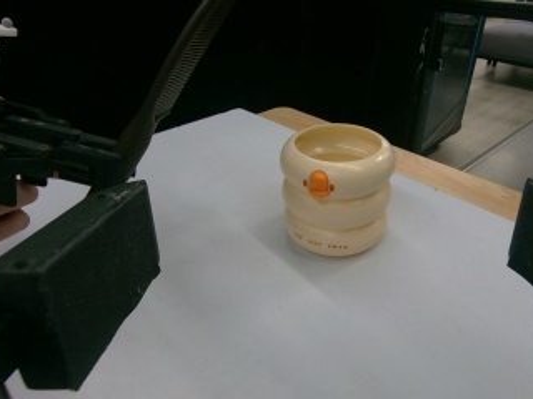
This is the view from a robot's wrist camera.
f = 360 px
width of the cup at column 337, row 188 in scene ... 9.6 cm.
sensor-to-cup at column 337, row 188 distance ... 29.0 cm.
